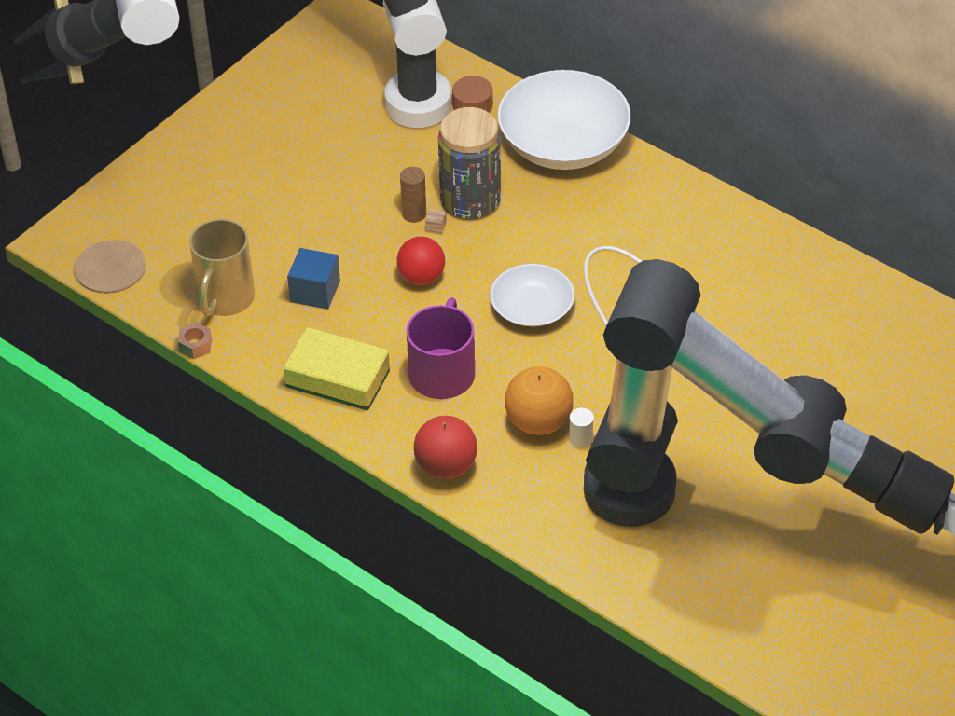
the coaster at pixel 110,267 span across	0.09 m
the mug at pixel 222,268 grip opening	0.07 m
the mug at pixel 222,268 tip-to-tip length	0.12 m
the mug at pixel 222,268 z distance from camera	2.99 m
